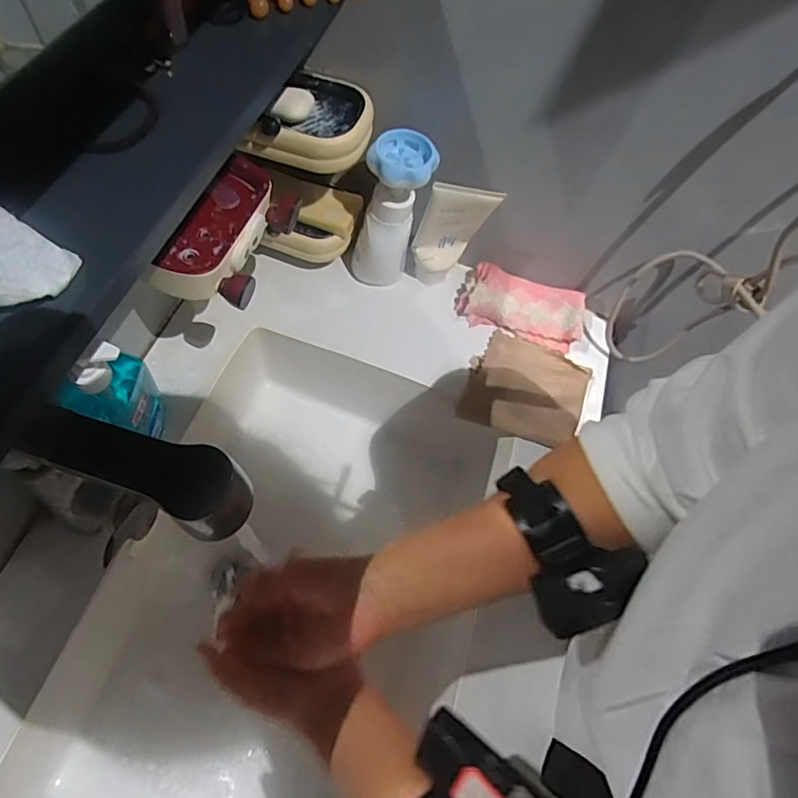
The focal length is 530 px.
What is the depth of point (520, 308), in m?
0.63
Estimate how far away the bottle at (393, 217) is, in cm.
61.2
